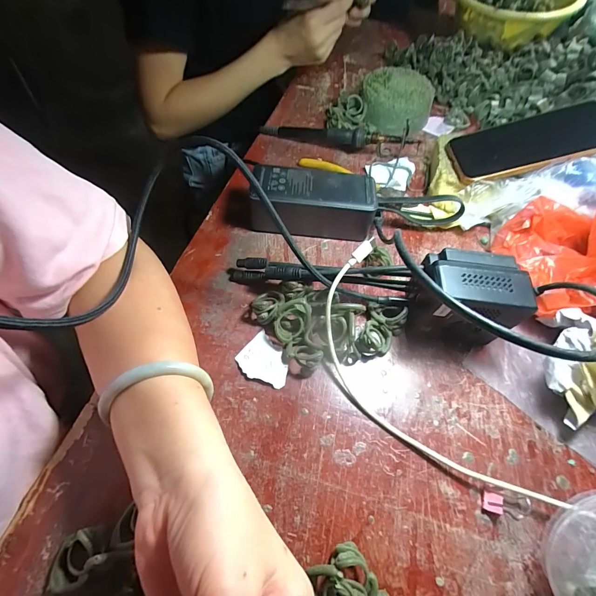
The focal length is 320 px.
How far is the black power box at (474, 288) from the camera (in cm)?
28.5
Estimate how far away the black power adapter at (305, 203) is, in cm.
35.9
